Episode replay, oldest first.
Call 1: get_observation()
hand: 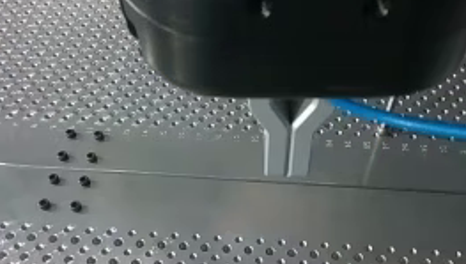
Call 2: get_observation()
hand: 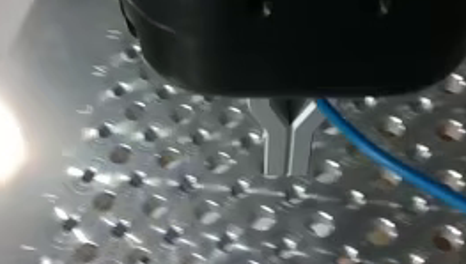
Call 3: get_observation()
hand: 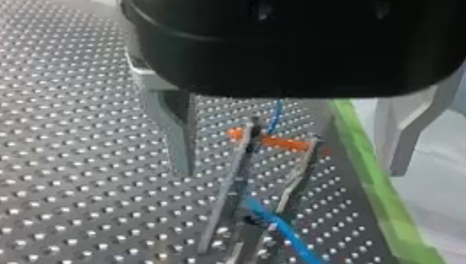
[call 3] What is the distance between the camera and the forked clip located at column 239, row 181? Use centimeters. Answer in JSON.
{"answer_cm": 20.2}

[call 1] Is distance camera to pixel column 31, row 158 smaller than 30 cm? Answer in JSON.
{"answer": false}

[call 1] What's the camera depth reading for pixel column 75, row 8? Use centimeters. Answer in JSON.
{"answer_cm": 73.0}

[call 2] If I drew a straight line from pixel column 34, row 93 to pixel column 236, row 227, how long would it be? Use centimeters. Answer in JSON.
{"answer_cm": 11.3}

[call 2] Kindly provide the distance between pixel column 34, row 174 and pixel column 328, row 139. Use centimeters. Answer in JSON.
{"answer_cm": 11.6}

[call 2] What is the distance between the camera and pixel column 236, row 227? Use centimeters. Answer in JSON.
{"answer_cm": 18.7}

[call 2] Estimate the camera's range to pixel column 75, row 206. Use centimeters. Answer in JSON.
{"answer_cm": 20.4}

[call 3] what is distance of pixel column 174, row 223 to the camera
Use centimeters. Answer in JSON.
{"answer_cm": 40.0}

